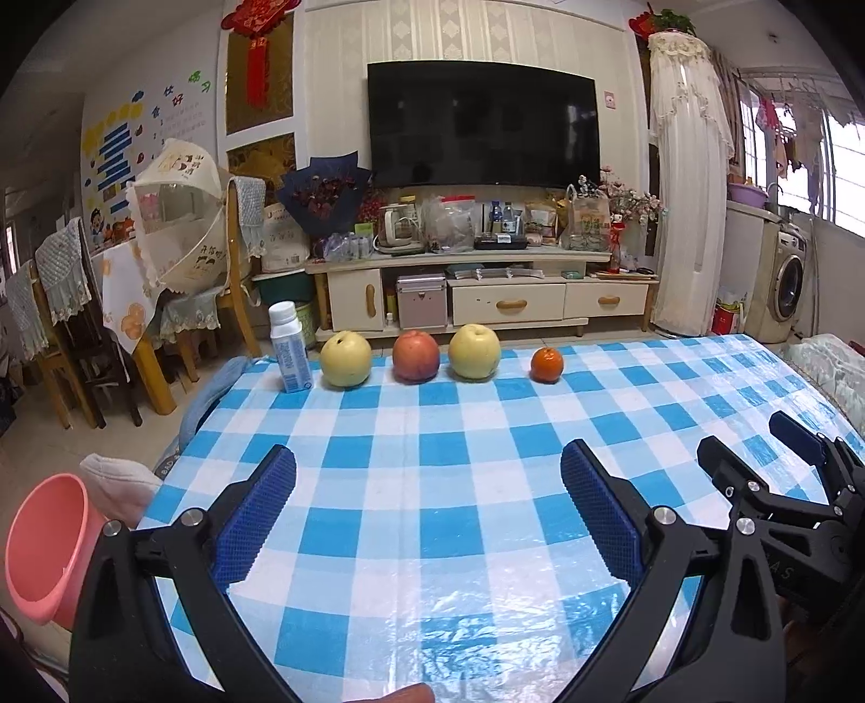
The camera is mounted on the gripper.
Operator: If a laser pointer's dot moved from the yellow pear to the orange located at (546, 365) on a screen displaying this picture, would it travel right or left?
Robot: right
Operator: Which way, right or left, would the orange located at (546, 365) travel in the picture if someone kicked it straight away from the red apple?
Robot: right
